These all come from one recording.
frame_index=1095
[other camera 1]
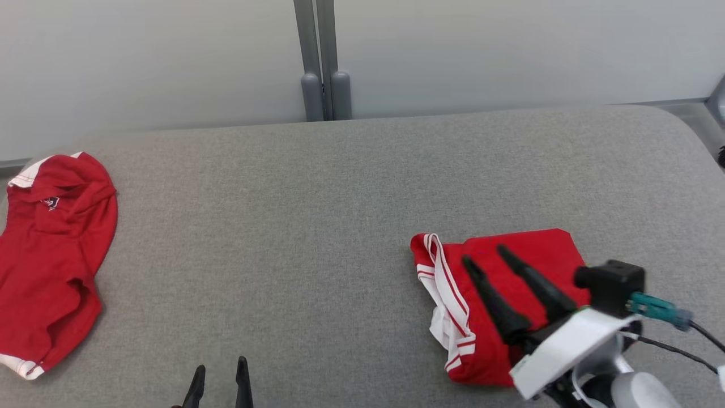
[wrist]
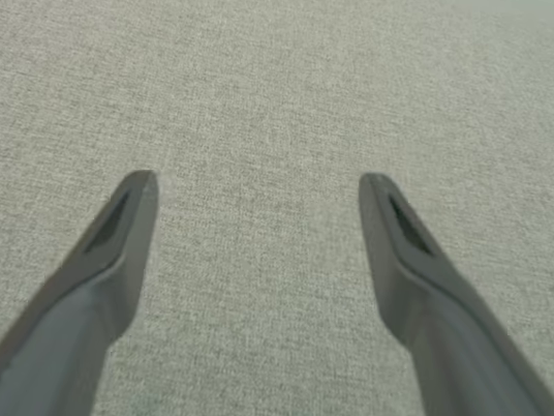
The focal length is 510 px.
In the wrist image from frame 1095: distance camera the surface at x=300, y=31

29.0 centimeters

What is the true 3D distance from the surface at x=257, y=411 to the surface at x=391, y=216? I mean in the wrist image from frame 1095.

9.4 centimeters

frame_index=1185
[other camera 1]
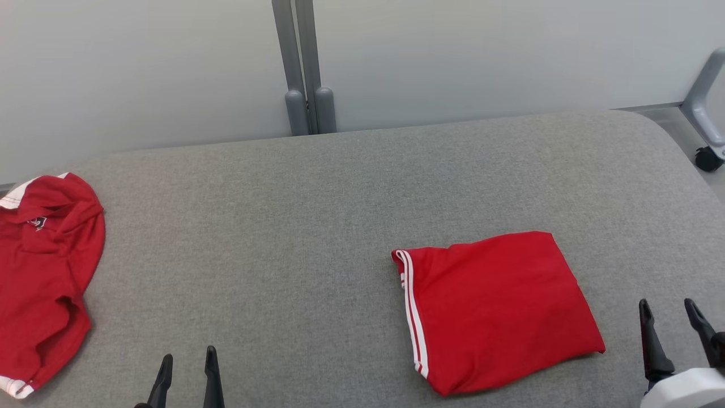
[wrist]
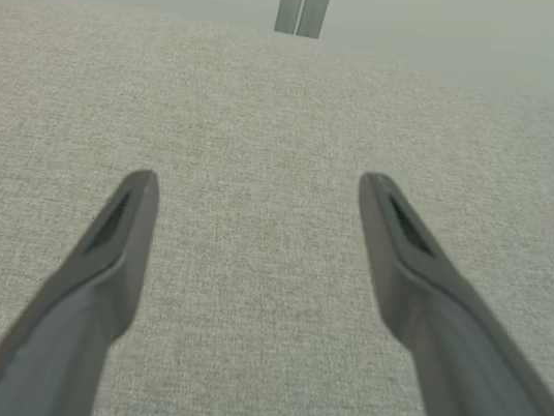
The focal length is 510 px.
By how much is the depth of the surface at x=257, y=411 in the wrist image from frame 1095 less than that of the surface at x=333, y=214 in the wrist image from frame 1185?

10.6 centimeters

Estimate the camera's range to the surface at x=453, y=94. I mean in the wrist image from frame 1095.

28.5 centimeters

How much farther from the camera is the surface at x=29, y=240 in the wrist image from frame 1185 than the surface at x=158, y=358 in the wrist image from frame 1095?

5.5 centimeters

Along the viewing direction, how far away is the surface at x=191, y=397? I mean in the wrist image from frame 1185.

18.7 centimeters

